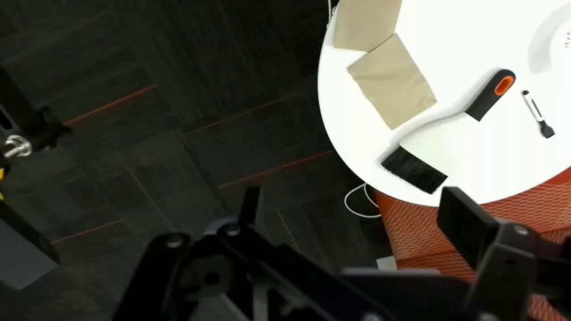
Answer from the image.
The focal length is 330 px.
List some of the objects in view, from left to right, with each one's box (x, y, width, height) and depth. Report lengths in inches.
1. brown paper napkin: [335, 0, 66, 52], 22.8 in
2. brown paper napkin: [348, 33, 89, 96], 24.5 in
3. orange chair: [376, 168, 195, 153], 46.1 in
4. small black and white brush: [382, 70, 134, 124], 26.7 in
5. small black and white brush: [522, 90, 33, 48], 25.9 in

